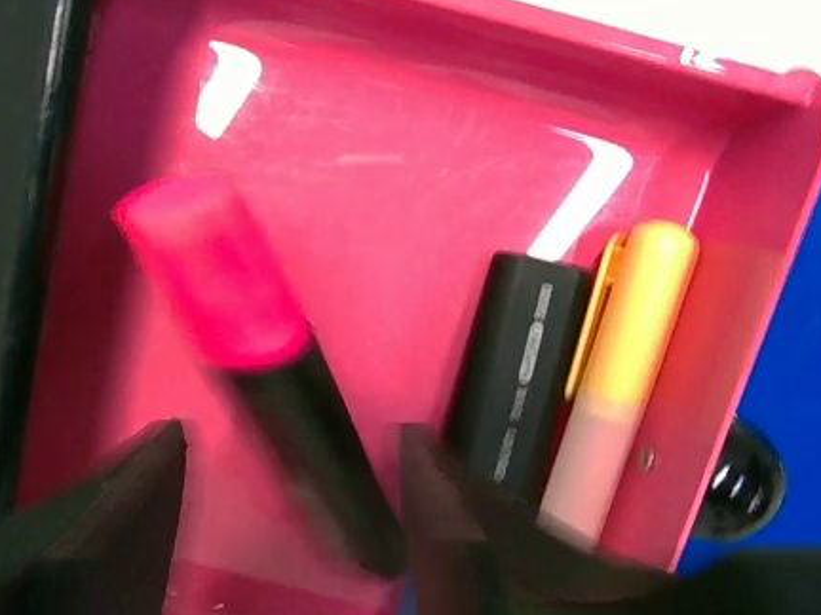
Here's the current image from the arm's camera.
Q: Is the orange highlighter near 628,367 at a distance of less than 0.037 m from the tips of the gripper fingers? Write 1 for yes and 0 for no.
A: 0
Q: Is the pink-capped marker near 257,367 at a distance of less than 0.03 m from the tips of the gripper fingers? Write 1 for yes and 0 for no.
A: 1
